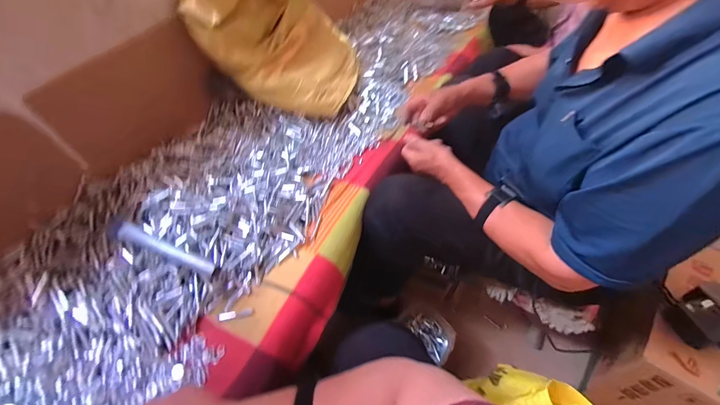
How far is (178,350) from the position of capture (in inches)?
18.39

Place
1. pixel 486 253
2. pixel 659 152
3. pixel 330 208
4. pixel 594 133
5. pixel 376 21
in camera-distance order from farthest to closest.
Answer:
pixel 376 21, pixel 330 208, pixel 486 253, pixel 594 133, pixel 659 152

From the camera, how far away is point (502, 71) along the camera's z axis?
743 mm

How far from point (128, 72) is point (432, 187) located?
618 millimetres

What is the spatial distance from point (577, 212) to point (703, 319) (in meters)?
0.486

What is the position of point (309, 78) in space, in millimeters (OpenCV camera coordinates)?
(-122, -295, 746)

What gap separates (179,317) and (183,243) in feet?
0.391

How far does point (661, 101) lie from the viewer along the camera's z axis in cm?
34.1

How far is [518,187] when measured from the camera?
56.6 centimetres

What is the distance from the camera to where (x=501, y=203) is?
0.544m

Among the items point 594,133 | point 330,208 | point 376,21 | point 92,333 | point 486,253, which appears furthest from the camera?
point 376,21

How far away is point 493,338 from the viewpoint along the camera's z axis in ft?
3.138

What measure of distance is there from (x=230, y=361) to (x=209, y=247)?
0.191 metres

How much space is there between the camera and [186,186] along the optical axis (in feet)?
2.026

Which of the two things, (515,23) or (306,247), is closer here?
(306,247)

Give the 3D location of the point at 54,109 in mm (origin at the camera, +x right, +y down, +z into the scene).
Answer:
(-501, -152, 512)

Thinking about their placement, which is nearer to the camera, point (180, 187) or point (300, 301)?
point (300, 301)

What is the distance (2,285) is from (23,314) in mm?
90

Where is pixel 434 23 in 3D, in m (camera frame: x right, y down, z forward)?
(0.301, -0.723, 1.267)

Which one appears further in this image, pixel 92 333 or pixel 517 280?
pixel 517 280

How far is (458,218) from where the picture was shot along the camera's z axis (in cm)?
58.4

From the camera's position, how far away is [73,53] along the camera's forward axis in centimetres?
60.0

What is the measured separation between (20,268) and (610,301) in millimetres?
1067
